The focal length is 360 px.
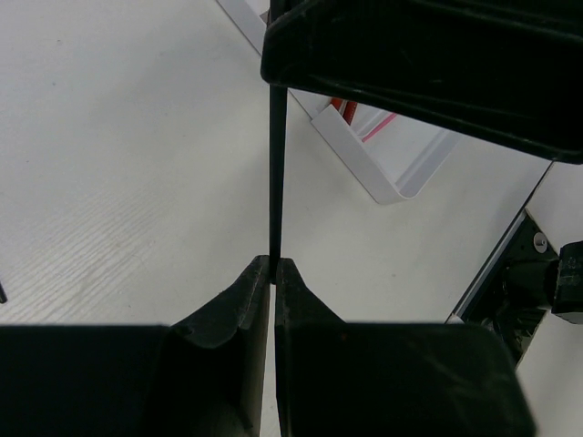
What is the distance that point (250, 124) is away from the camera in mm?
362

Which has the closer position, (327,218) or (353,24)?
(353,24)

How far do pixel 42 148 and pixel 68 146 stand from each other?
0.019 m

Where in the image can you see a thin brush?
(276, 155)

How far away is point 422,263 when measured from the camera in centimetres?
42.5

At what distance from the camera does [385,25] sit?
76 millimetres

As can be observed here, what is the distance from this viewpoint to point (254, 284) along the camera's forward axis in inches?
4.31

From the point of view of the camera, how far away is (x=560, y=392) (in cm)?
49.0

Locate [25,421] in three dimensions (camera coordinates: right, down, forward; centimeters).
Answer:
(-2.1, 1.6, 2.9)

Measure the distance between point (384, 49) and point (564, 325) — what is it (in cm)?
60.5

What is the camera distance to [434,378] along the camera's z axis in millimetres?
31

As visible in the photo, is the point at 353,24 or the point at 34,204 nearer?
the point at 353,24

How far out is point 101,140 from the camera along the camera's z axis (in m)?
0.307

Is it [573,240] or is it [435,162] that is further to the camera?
[573,240]

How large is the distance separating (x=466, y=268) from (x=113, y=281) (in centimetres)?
40.6

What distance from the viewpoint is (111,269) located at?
0.977ft

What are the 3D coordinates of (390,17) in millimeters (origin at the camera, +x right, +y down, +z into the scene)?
(22, -44, 75)

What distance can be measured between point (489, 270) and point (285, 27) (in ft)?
1.564
